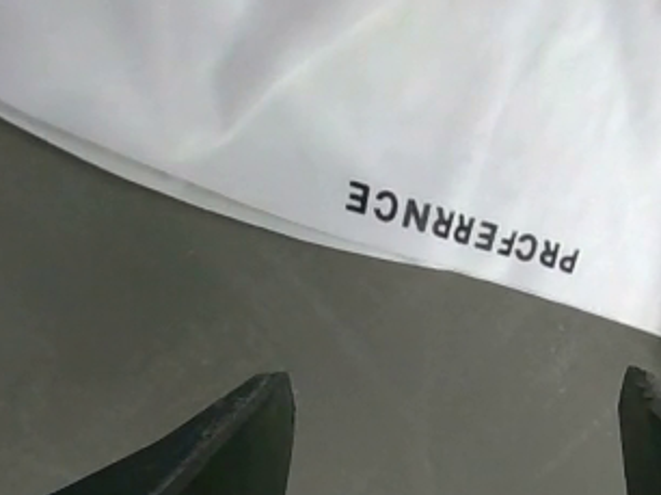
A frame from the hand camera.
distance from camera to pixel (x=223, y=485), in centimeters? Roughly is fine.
Around 11 cm.
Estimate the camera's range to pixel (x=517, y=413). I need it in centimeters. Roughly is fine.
Around 25 cm.
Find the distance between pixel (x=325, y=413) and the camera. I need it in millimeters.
Around 225 mm.
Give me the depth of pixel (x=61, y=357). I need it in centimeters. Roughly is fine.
Around 20 cm.
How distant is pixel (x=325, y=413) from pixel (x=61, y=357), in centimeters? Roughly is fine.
Around 7 cm.
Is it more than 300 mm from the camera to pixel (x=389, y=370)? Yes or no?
No.
